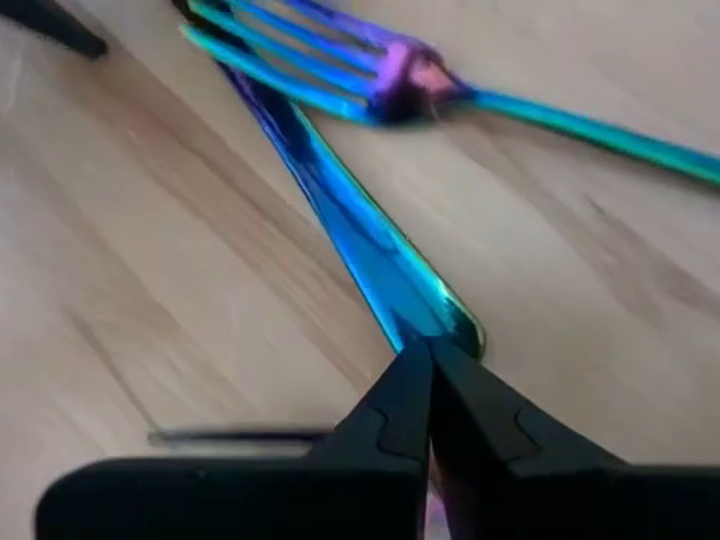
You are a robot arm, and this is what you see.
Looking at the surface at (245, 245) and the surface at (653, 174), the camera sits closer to the surface at (653, 174).
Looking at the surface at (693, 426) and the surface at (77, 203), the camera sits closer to the surface at (693, 426).
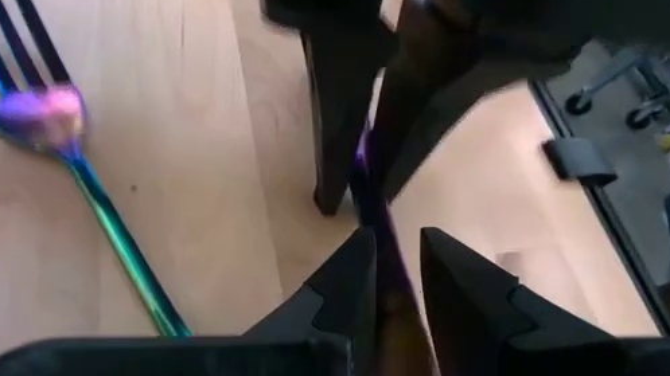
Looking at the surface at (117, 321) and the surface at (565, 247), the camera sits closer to the surface at (117, 321).
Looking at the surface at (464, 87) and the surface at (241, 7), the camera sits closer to the surface at (464, 87).
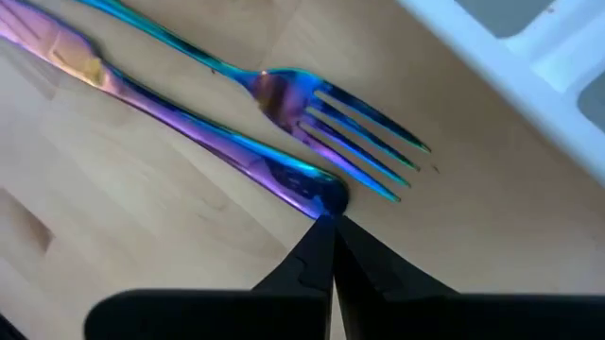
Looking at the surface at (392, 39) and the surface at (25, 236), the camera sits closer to the surface at (392, 39).
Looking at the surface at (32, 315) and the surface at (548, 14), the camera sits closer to the surface at (548, 14).
